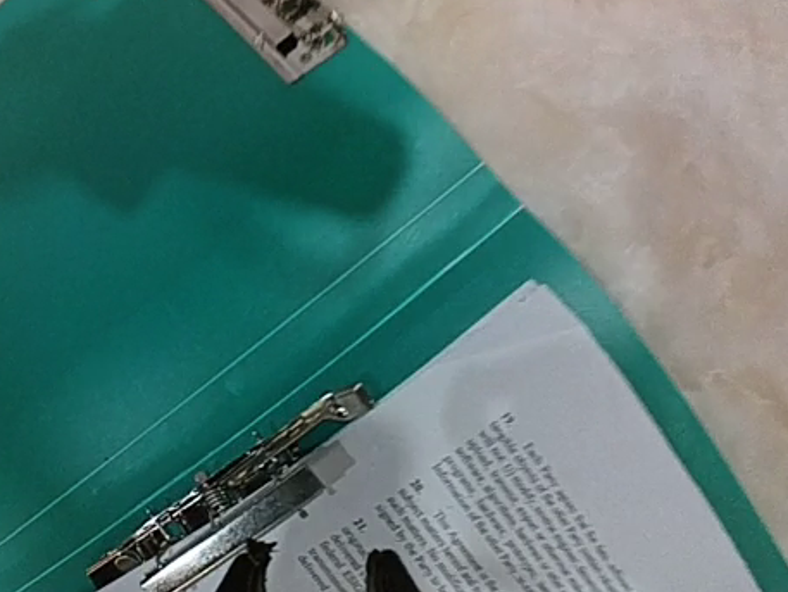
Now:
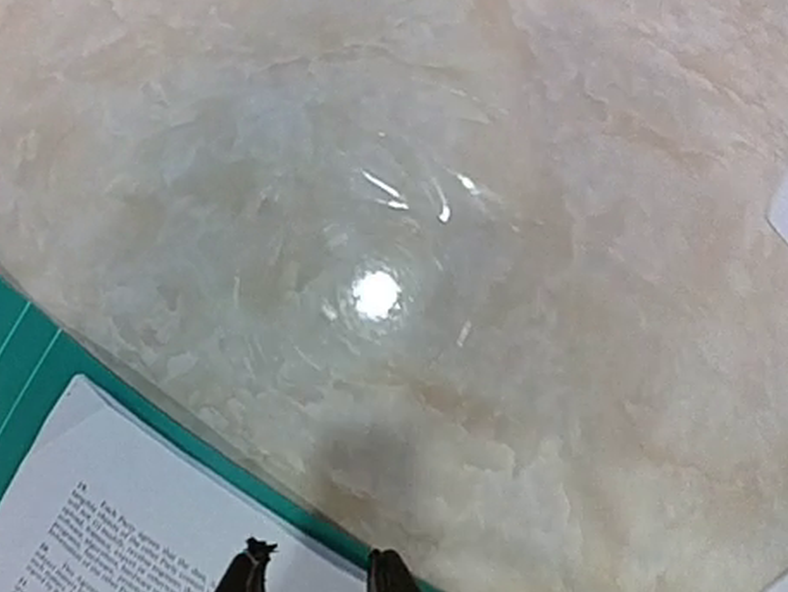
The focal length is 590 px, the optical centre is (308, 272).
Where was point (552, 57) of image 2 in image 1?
out of view
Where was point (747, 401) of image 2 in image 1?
out of view
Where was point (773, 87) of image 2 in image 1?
out of view
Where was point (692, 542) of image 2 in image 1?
out of view
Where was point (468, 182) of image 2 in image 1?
out of view
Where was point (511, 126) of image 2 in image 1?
out of view
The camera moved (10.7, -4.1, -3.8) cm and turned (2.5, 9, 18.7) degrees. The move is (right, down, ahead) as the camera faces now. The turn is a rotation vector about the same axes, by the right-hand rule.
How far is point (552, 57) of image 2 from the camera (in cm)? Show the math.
Same point in image 1: out of view, so can't triangulate
Depth by eye ≈ 23.3 cm
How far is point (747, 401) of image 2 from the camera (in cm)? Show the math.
Same point in image 1: out of view, so can't triangulate
Depth by eye ≈ 19.6 cm
